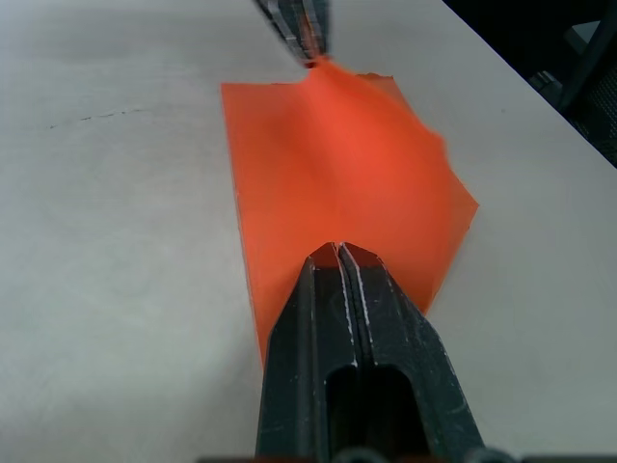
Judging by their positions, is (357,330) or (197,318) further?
(197,318)

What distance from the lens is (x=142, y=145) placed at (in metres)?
0.123

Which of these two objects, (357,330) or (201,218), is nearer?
(357,330)

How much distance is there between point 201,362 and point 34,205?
0.066 m

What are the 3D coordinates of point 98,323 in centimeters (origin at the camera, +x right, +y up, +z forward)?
(-4.9, -2.2, 8.8)

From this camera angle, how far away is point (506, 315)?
0.331 feet

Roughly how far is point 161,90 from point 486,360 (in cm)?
13.6

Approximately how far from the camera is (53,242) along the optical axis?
0.098m

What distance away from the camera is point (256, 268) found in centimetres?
9.4

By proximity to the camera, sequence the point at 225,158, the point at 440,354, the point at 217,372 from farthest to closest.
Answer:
the point at 225,158 → the point at 217,372 → the point at 440,354

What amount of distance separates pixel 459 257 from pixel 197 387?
0.075m

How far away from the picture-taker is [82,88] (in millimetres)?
133

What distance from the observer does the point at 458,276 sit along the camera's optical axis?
104mm

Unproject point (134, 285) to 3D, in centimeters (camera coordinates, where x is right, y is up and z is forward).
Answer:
(-4.4, -1.4, 9.6)

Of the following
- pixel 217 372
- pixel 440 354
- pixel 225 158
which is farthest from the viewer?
pixel 225 158

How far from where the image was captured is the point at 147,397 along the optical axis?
0.262 ft

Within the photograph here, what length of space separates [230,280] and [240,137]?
0.052m

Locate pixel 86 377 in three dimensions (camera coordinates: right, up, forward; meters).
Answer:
(-0.048, -0.032, 0.081)

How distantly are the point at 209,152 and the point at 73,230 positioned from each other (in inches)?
1.76

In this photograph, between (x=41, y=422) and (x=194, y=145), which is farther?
(x=194, y=145)

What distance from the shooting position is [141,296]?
9.4 cm

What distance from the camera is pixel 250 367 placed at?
0.086 meters
